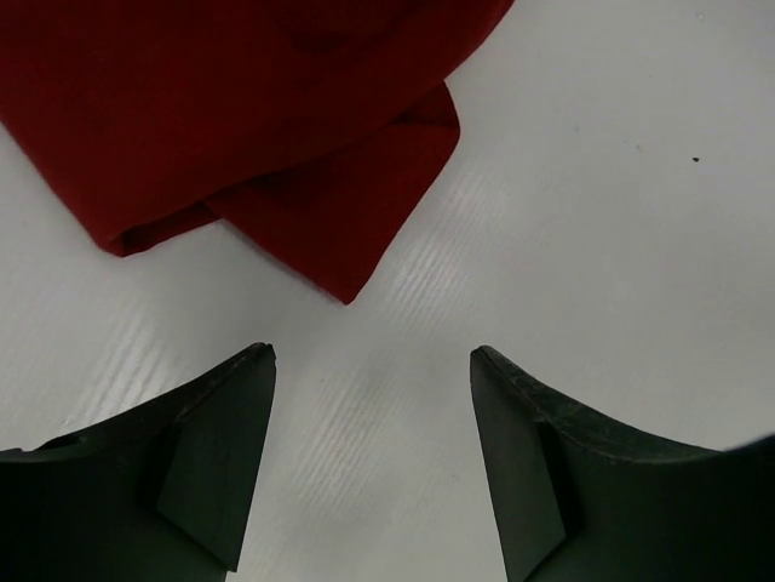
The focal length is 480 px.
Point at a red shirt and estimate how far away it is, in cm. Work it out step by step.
Pixel: (279, 133)
Endpoints: (24, 152), (452, 152)
Apparent span = 452 - 24 = 428 px
True span ≈ 15.6 cm
Depth = focal length × true span / apparent span = 480 × 15.6 / 428 = 17.5 cm
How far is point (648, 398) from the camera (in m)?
0.280
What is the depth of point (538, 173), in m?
0.244
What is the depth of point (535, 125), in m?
0.242
